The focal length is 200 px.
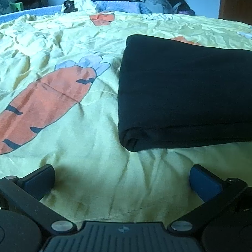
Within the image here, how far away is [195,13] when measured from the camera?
2.021 meters

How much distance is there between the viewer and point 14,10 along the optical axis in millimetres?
1683

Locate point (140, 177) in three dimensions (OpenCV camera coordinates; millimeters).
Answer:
(10, 36, 142)

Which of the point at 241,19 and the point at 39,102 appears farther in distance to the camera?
the point at 241,19

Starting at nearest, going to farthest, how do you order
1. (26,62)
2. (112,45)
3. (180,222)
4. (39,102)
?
(180,222) → (39,102) → (26,62) → (112,45)

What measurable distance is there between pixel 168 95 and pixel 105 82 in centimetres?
8.9

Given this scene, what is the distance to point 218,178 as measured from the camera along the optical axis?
103mm

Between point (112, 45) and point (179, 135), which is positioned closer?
point (179, 135)

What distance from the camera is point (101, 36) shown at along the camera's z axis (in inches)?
16.06

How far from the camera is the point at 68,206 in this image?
0.405 feet

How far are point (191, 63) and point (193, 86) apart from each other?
0.064m

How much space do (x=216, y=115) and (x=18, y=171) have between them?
16.7 cm

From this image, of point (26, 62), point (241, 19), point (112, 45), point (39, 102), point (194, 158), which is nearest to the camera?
point (194, 158)

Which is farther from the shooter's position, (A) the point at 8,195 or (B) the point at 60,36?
(B) the point at 60,36

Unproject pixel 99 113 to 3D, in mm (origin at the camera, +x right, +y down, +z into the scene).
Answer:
(-26, -12, 199)

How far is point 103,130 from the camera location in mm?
180

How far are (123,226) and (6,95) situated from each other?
0.240 metres

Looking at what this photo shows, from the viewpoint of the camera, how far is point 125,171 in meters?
0.147

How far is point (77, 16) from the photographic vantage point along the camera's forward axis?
0.621 meters

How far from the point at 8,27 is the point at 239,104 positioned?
28.12 inches

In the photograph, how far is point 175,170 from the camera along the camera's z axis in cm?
14.6

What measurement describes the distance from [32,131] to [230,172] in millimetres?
178

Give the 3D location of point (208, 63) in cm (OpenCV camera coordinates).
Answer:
(10.7, -7.9, 24.0)
